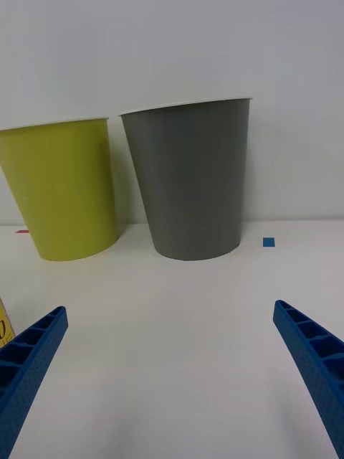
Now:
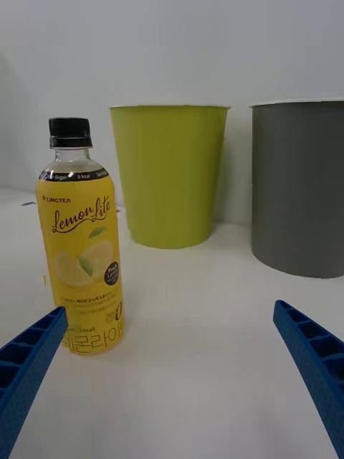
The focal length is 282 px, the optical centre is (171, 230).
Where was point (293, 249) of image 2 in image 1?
[180, 239]
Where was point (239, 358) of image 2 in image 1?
[123, 346]
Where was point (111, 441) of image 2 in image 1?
out of view
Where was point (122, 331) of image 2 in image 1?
hidden
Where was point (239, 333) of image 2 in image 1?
[127, 324]
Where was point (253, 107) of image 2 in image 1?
[121, 116]
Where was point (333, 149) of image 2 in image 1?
[187, 147]
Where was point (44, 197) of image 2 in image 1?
out of view
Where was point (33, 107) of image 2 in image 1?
out of view
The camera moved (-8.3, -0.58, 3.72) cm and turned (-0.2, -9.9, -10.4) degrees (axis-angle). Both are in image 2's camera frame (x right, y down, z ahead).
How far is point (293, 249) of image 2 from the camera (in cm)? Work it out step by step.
Same point in image 1: (180, 239)
Lens distortion: small
Without the rotation = (180, 239) rotated by (0.2, 9.9, 10.4) degrees = (228, 244)
Parallax in x = 228 - 293 = -65 px
Pixels from centre = 228 - 171 = 57 px
Depth = (focal length * move right - pixels from centre * move ahead) / parallax = (282 * (-8.3) - 57 * 3.72) / (-65) = (-2340.6 - 212.04) / (-65) = -2552.64 / (-65) = 39.3 cm
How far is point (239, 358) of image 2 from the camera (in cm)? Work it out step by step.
Same point in image 1: (123, 346)
Lens distortion: small
Without the rotation = (123, 346) rotated by (0.2, 9.9, 10.4) degrees = (152, 337)
Parallax in x = 152 - 239 = -87 px
Pixels from centre = 152 - 171 = -19 px
Depth = (focal length * move right - pixels from centre * move ahead) / parallax = (282 * (-8.3) - (-19) * 3.72) / (-87) = (-2340.6 - (-70.68)) / (-87) = -2269.92 / (-87) = 26.1 cm
